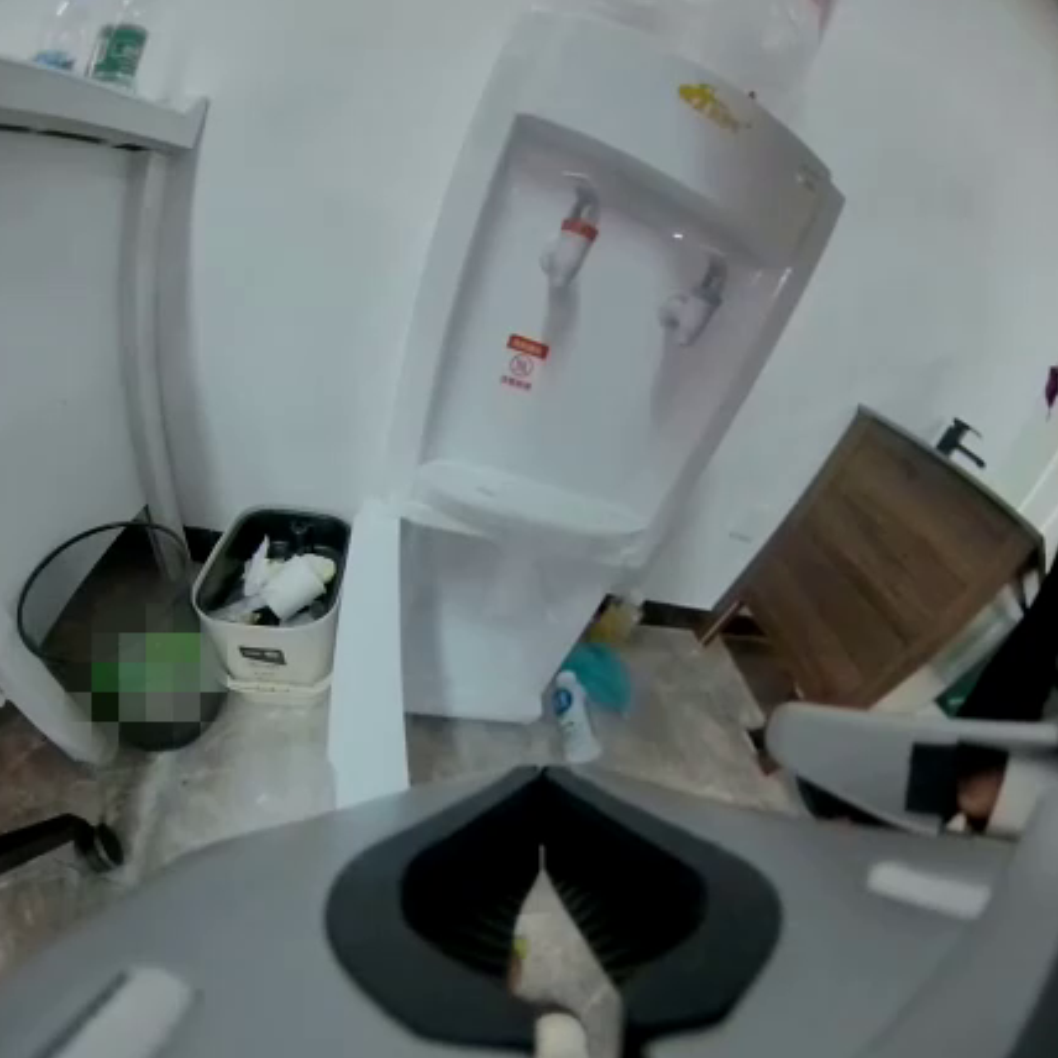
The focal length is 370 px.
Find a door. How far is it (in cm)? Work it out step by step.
Location: (369, 668)
Endpoints: (333, 655), (400, 653)
Size in the image = √((400 − 333)² + (655 − 653)²) = 67 px
True size ≈ 4.3 cm
Depth = focal length × true size ÷ size in the image = 370 × 4.3 ÷ 67 = 23.7 cm
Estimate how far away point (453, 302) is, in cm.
22.8
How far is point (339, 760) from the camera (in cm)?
17.4
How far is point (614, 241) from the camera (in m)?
0.217
